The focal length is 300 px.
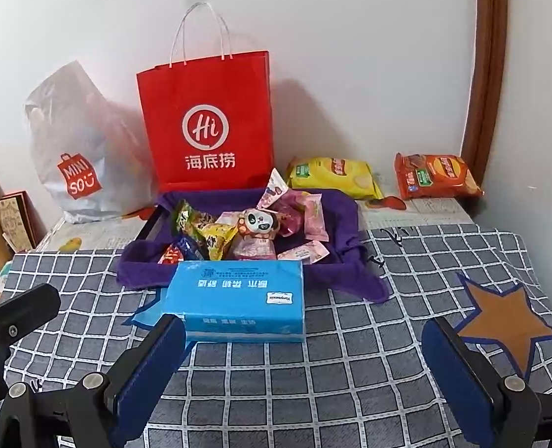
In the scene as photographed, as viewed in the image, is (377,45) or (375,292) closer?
(375,292)

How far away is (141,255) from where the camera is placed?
0.438 metres

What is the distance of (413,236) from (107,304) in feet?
1.583

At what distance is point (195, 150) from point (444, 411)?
0.538 metres

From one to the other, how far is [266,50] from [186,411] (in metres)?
0.613

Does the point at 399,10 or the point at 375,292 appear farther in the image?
the point at 399,10

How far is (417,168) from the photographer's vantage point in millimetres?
579

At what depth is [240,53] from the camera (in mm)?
511

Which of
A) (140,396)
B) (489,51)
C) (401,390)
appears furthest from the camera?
(489,51)

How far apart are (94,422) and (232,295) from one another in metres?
0.264

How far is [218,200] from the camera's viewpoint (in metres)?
0.556

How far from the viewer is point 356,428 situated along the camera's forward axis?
0.757 feet

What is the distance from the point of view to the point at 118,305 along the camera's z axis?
1.242ft

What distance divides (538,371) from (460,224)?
30.3 cm

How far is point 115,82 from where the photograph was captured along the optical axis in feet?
1.843

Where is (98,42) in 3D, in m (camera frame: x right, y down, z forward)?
(-0.409, -0.406, 0.506)

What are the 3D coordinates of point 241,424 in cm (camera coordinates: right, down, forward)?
(-3.6, 18.8, 24.1)

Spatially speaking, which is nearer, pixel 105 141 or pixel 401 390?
pixel 401 390

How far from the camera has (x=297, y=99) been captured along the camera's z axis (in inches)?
23.58

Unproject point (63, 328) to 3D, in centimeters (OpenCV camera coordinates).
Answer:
(-30.9, 14.4, 33.8)

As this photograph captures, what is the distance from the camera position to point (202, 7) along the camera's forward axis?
48.4cm

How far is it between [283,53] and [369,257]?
1.410ft

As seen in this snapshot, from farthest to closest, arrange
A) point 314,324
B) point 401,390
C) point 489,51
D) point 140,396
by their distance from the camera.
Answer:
1. point 489,51
2. point 314,324
3. point 401,390
4. point 140,396
